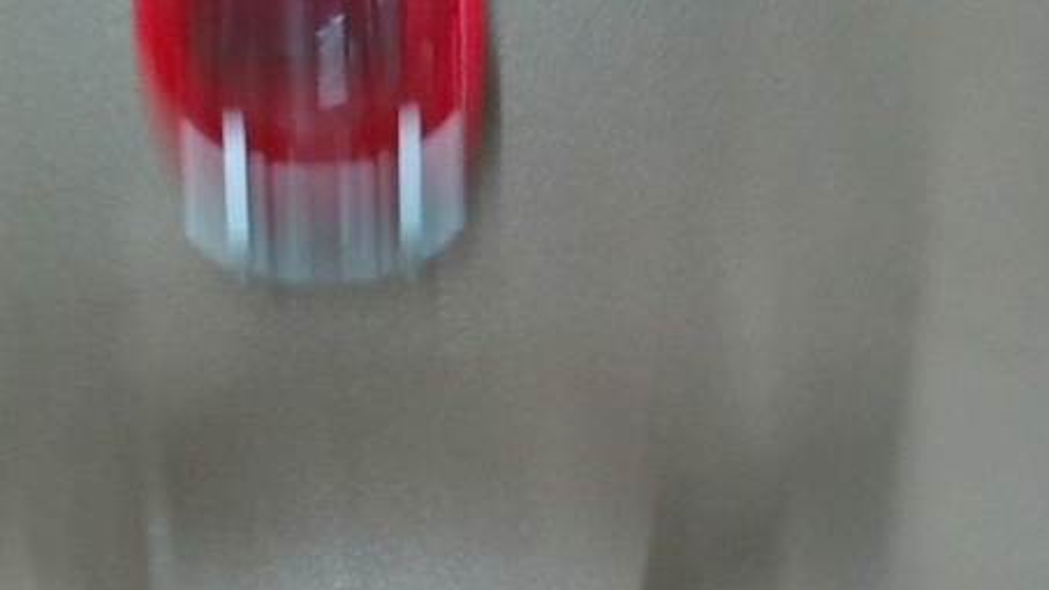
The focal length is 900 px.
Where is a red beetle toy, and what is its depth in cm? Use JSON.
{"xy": [309, 35], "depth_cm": 11.9}
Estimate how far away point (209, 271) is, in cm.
13.5
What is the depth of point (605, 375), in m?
0.138
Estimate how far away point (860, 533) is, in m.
0.142
